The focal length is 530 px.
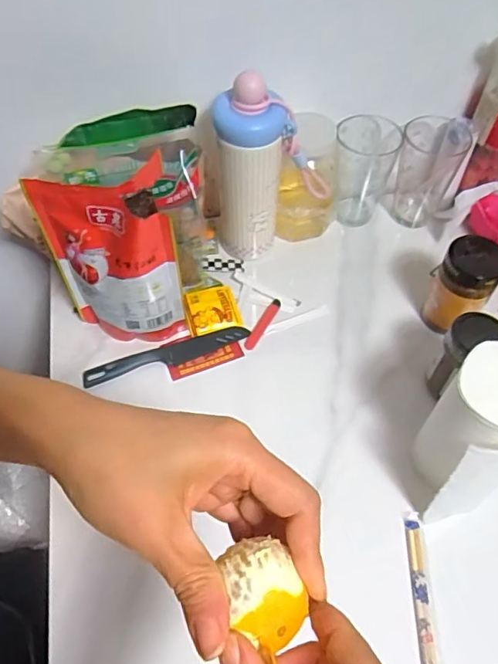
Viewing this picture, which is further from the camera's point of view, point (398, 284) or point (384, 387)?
point (398, 284)

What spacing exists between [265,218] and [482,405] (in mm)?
344

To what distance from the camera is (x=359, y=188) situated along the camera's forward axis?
0.77 meters

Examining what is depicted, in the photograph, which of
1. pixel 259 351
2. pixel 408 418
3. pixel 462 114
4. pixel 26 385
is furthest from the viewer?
pixel 462 114

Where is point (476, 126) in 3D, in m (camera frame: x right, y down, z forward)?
(0.296, -0.267, 0.682)

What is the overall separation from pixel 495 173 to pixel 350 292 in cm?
26.0

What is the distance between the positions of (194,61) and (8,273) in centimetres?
39.4

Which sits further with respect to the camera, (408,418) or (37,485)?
(37,485)

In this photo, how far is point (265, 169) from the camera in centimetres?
59.2

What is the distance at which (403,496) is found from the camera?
0.53 metres

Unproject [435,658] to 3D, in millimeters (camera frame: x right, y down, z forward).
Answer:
(157, 276, 444)

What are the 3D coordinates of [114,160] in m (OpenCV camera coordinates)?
(-0.151, -0.194, 0.598)

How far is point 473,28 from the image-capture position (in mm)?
620

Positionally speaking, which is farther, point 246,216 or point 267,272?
point 267,272

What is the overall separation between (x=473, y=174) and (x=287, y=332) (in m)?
0.34

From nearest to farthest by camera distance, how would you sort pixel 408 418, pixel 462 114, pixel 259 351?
pixel 408 418, pixel 259 351, pixel 462 114

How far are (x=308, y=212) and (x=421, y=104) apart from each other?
20.5cm

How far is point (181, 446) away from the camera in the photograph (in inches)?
8.66

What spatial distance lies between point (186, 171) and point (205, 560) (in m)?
0.48

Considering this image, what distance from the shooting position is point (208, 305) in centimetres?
65.7

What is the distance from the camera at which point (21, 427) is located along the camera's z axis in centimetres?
21.9

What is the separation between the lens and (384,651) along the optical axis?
17.46 inches

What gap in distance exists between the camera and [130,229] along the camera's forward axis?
0.49 m
